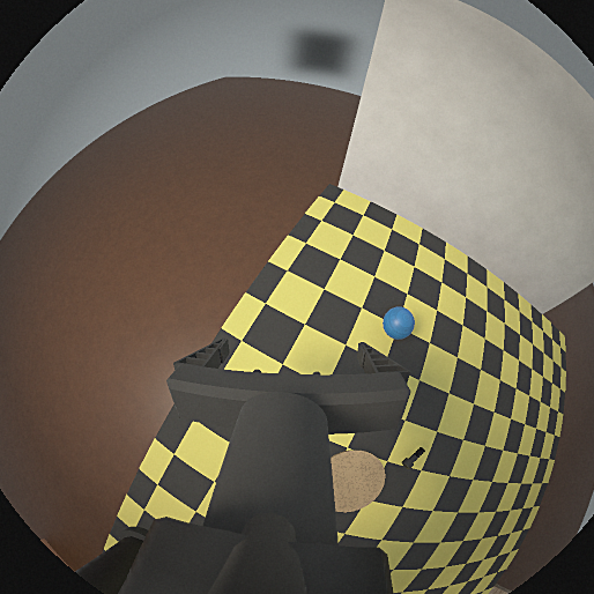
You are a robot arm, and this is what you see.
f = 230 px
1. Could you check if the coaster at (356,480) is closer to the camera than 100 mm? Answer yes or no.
no
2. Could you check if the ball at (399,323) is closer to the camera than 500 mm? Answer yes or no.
yes
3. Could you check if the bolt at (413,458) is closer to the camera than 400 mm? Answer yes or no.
yes
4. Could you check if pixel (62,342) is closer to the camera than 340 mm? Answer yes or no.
no
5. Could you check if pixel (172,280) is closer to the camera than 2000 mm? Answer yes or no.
yes
